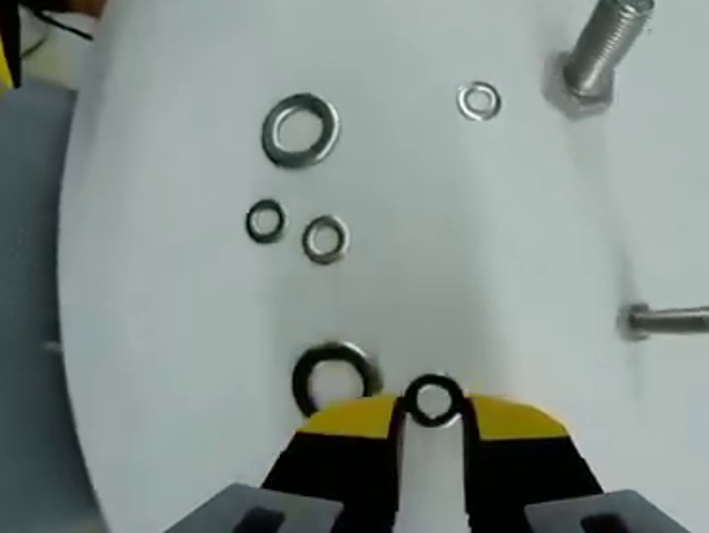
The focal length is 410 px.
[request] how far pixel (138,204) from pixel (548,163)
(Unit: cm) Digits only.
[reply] 19.4
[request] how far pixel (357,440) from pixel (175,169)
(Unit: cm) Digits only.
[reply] 15.6
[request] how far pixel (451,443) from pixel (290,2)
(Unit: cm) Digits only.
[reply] 22.6
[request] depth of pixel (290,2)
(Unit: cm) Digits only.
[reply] 18.5
